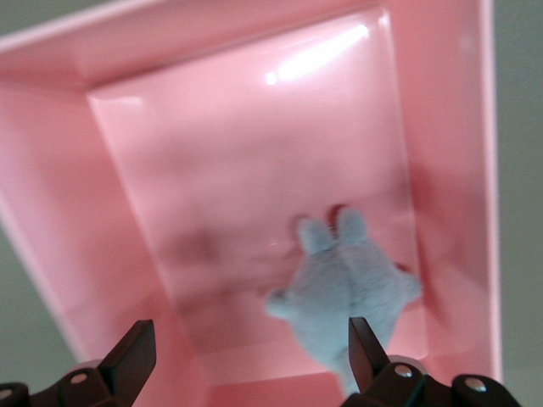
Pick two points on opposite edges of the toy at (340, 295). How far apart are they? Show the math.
Actual span: about 9.1 cm
Edge pixels: (297, 337), (384, 253)
Apparent span = sqrt((384 - 297)^2 + (337 - 253)^2) = 121 px
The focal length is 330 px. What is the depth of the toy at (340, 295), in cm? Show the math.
Distance = focal length * actual span / apparent span = 330 * 9.1 / 121 = 24.8 cm
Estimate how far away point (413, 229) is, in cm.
25.9
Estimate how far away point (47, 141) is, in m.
0.203
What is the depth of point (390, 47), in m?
0.213
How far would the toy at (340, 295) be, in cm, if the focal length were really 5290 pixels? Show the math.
Distance = focal length * actual span / apparent span = 5290 * 9.1 / 121 = 397.8 cm
